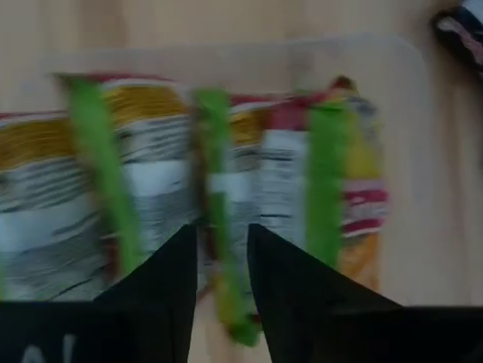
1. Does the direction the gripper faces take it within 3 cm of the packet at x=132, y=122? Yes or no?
No.
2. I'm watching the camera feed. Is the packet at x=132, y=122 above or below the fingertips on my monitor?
Above.
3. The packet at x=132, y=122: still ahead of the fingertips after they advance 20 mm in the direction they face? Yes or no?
Yes.
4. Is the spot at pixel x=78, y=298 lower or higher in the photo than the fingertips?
Lower.
